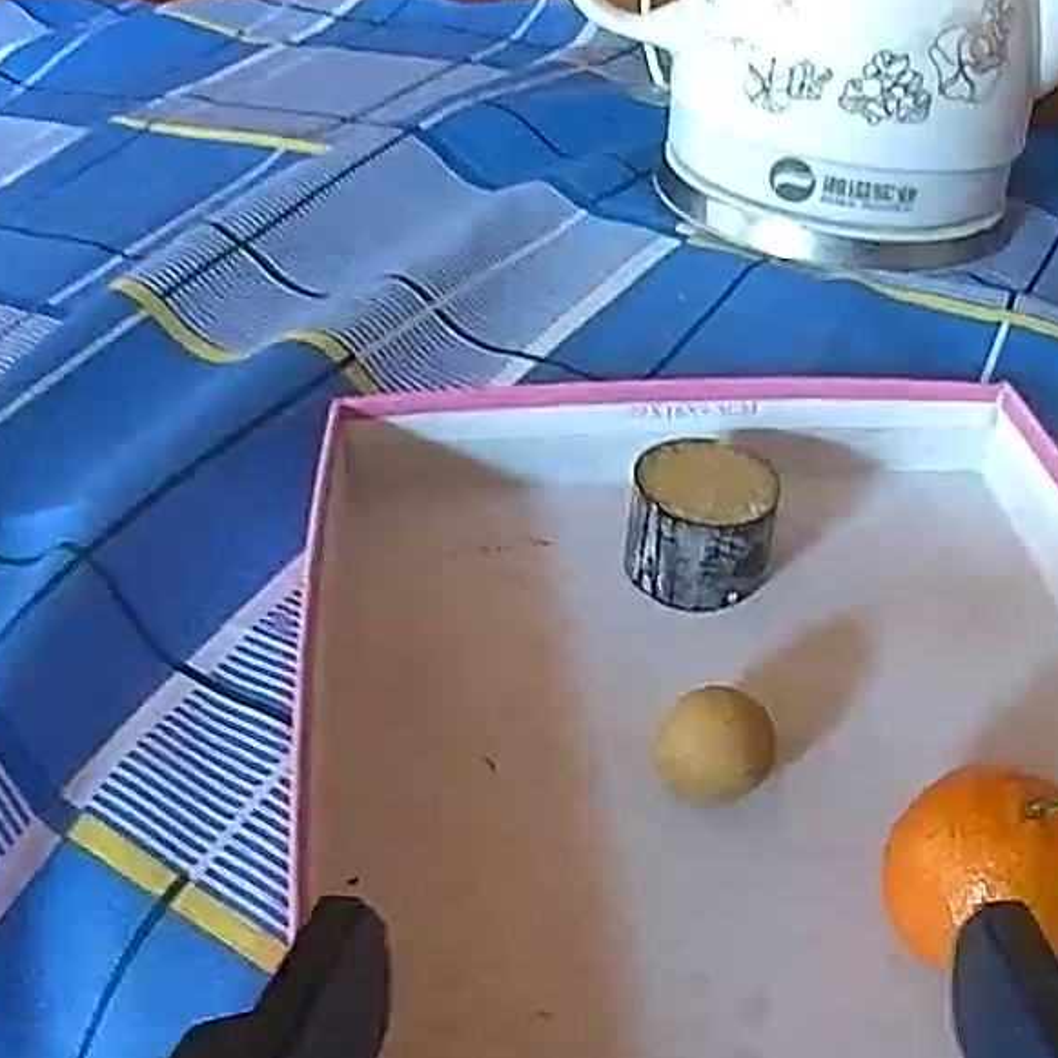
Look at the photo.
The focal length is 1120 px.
Q1. Depth check: which is nearer the camera, the white flowered kettle or the small tan round fruit @ (711, 745)?
(A) the small tan round fruit
(B) the white flowered kettle
A1. A

Q2. How wide do my fingers need to spread to hold the small tan round fruit @ (711, 745)?
(A) 2.4 centimetres
(B) 1.2 centimetres
A2. A

